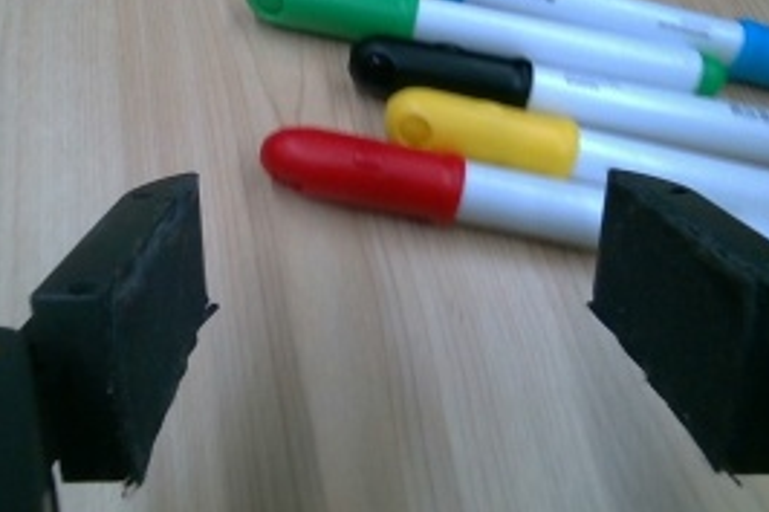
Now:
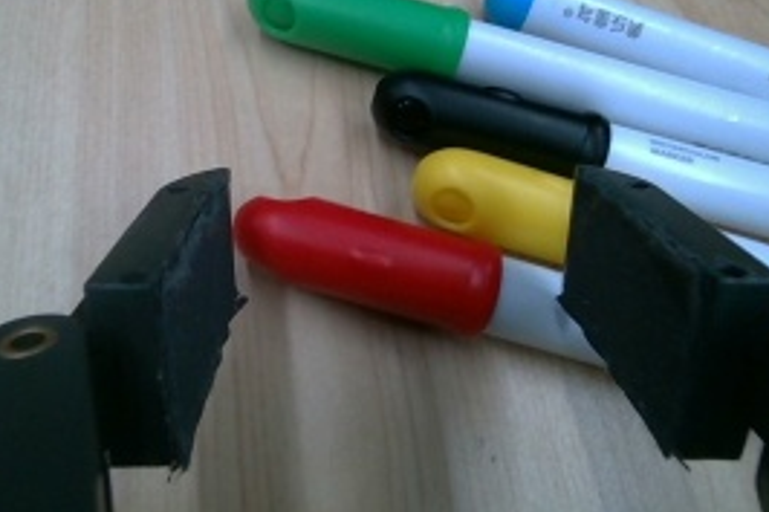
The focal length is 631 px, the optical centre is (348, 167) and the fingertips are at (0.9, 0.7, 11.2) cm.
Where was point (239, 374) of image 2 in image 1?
[263, 283]
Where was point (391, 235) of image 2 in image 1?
[371, 151]
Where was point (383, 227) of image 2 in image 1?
[364, 145]
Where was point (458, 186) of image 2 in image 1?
[418, 115]
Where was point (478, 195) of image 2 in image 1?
[434, 120]
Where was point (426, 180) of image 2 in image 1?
[394, 113]
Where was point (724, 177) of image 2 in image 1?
[626, 99]
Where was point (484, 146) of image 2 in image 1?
[435, 83]
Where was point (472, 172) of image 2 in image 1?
[428, 104]
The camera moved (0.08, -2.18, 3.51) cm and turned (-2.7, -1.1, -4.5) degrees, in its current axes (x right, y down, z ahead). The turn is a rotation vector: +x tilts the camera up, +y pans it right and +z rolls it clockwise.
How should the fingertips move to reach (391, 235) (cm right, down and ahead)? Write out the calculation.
Match in image 1: (371, 151)
Lens distortion: small
Corrected for the turn = (371, 151) rotated by (2.7, 1.1, 4.5) degrees = (386, 124)
Disparity in y = 124 - 235 = -111 px
Pixels from centre = 124 - 167 = -43 px
Depth = (focal length · move down - pixels from centre · move ahead) / disparity = (631 · (-2.18) - (-43) · 3.51) / (-111) = (-1375.58 - (-150.93)) / (-111) = -1224.65 / (-111) = 11.0 cm
Right of the camera = (x - centre x) · depth / focal length = (391 - 348) · 11.0 / 631 = 0.7 cm
Down from the camera = (y - centre y) · depth / focal length = (235 - 167) · 11.0 / 631 = 1.2 cm
Offset = (right, down, depth) - fingertips = (0.7, 1.2, 11.0) - (0.9, 0.7, 11.2) = (-0.2, 0.5, -0.2) cm
Would the fingertips close on that exact spot? yes
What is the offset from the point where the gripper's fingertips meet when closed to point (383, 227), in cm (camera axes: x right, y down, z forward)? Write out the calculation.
Match in image 1: (364, 145)
Lens distortion: small
Corrected for the turn = (364, 145) rotated by (2.7, 1.1, 4.5) degrees = (379, 117)
Disparity in y = 117 - 227 = -110 px
Pixels from centre = 117 - 167 = -50 px
Depth = (focal length · move down - pixels from centre · move ahead) / disparity = (631 · (-2.18) - (-50) · 3.51) / (-110) = (-1375.58 - (-175.5)) / (-110) = -1200.08 / (-110) = 10.9 cm
Right of the camera = (x - centre x) · depth / focal length = (383 - 348) · 10.9 / 631 = 0.6 cm
Down from the camera = (y - centre y) · depth / focal length = (227 - 167) · 10.9 / 631 = 1.0 cm
Offset = (right, down, depth) - fingertips = (0.6, 1.0, 10.9) - (0.9, 0.7, 11.2) = (-0.3, 0.3, -0.3) cm
Would the fingertips close on that exact spot? yes
